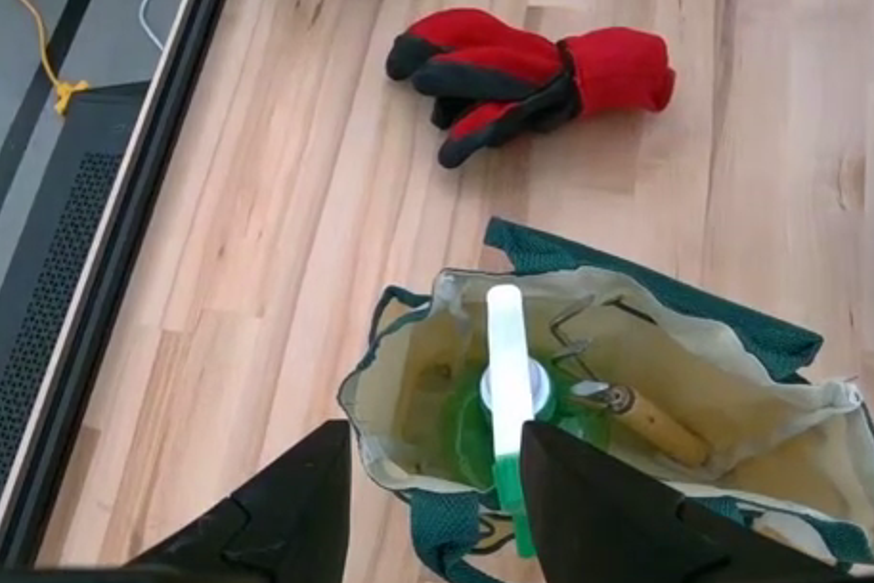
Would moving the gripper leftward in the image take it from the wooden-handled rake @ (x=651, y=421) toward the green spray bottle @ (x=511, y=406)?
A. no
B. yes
B

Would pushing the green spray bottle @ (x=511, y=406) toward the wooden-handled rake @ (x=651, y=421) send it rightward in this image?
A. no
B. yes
B

